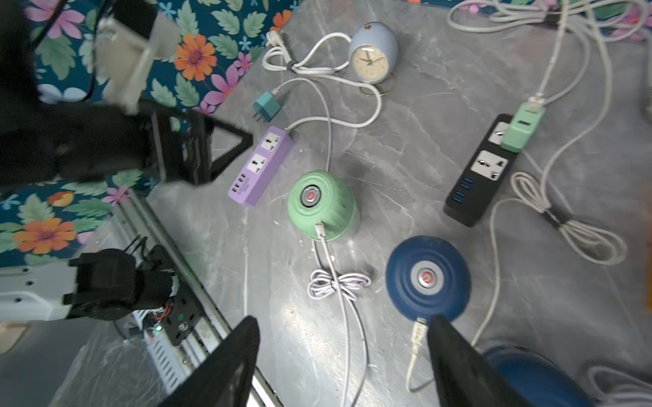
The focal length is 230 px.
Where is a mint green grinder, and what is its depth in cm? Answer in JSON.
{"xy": [320, 199], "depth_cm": 28.8}
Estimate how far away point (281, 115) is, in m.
0.521
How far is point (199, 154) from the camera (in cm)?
21.5
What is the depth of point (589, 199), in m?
0.293
